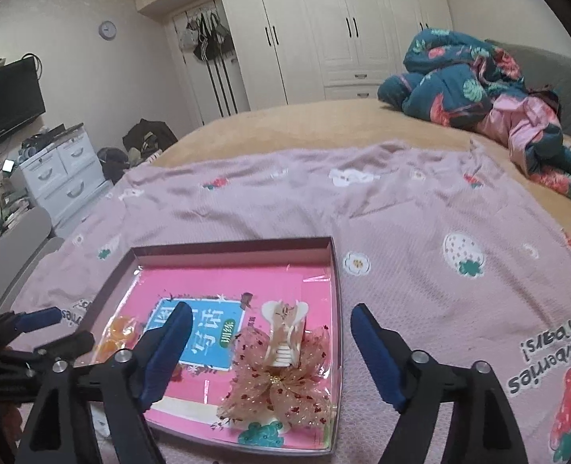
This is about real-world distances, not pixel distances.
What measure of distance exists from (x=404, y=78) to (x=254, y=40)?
1.773m

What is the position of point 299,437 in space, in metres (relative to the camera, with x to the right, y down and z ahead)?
(0.014, 0.163, 0.143)

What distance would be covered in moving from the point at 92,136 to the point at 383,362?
88.67 inches

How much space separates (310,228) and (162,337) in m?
0.280

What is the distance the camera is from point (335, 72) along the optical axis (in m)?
2.051

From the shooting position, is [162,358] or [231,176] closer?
[162,358]

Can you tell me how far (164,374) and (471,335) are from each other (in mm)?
254

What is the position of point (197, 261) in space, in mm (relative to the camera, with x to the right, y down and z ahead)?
(-123, 42, 325)

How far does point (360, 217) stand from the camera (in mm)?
347

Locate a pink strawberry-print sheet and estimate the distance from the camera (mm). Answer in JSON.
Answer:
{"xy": [413, 204], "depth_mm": 349}

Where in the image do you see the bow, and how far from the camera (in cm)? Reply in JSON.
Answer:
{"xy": [277, 387], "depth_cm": 16.1}

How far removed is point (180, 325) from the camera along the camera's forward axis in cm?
9.5

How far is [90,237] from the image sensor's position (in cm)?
43.6

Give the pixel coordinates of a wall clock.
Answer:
(108, 29)

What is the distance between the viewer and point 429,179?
1.342ft

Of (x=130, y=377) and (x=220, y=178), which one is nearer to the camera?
(x=130, y=377)

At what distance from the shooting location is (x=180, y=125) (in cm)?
273.9

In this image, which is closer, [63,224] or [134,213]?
[134,213]

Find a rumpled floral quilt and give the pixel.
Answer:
(468, 89)

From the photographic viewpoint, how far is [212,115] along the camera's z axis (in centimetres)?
300.6

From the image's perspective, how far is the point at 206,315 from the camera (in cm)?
25.4
